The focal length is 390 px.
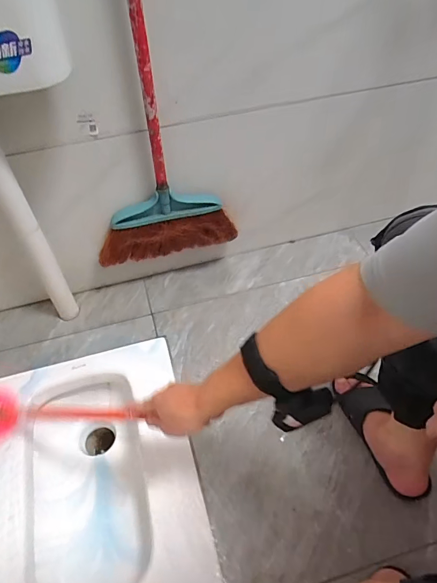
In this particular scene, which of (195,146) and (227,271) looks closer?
(195,146)

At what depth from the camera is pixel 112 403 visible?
2.957 ft

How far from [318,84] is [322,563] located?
2.730 ft

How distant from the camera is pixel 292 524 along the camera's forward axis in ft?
2.125

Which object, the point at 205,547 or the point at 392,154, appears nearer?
the point at 205,547

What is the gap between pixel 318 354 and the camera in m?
0.371

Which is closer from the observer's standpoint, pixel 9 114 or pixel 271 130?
pixel 9 114

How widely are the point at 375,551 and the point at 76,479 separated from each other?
22.72 inches

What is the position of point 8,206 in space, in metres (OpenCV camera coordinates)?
(-0.386, -0.156, 0.694)

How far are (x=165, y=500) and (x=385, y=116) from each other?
898 millimetres

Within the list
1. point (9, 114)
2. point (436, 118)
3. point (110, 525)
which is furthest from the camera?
point (436, 118)

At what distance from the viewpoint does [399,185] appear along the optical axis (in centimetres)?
100.2

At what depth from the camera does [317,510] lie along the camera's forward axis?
665 mm

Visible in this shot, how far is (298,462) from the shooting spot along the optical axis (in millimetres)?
711

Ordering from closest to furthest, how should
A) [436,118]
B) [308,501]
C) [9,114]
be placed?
[9,114]
[308,501]
[436,118]

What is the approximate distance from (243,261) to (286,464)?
51.7 cm

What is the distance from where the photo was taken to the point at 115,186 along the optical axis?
2.635ft

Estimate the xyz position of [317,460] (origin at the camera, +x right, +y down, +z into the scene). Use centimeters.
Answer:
(18.0, 30.8, 71.2)

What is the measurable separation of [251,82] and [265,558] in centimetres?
79.6

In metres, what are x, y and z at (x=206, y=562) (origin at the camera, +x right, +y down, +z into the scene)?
(-0.021, 0.435, 0.617)

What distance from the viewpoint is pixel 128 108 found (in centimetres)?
67.0

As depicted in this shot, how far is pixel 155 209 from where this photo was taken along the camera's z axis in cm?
82.3

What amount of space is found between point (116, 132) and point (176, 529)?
0.707 m
